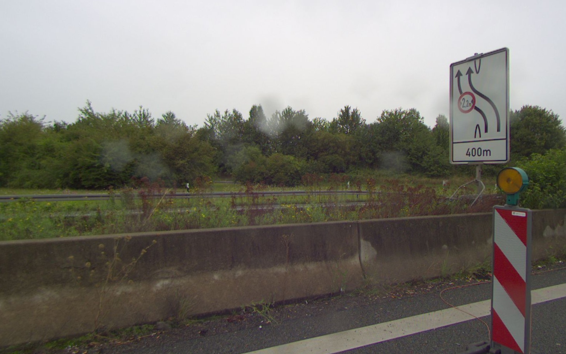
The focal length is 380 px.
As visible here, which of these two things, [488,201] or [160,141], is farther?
[160,141]

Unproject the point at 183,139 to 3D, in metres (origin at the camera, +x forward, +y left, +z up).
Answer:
(35.51, 9.26, 3.35)

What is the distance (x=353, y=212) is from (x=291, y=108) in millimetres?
57882

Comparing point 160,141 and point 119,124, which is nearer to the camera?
point 160,141

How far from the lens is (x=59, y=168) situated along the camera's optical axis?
31.4m

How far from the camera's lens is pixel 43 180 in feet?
108

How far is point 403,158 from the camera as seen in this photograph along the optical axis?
61.0 meters

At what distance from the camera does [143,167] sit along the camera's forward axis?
33.0m

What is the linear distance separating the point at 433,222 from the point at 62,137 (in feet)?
128

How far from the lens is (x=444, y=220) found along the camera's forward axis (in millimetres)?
5507

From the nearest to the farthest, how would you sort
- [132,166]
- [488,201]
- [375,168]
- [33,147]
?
[488,201] → [132,166] → [33,147] → [375,168]

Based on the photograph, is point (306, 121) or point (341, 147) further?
point (306, 121)

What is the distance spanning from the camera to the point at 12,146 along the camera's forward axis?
34.8 m

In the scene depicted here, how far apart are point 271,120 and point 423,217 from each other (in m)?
60.8

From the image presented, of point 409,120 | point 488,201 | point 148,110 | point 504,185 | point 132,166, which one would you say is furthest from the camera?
point 148,110

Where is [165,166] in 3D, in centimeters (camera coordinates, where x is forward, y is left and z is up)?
(3325, 1023, 87)

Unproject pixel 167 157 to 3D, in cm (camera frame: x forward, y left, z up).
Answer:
(3409, 1030, 166)

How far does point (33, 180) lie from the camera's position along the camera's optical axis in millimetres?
32500

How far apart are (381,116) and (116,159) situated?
4750 centimetres

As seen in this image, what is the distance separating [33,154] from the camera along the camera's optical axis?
34.0 meters

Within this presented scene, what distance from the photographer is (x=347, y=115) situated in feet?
235

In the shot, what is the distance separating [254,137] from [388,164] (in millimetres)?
22595

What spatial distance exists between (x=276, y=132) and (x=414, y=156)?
22392mm
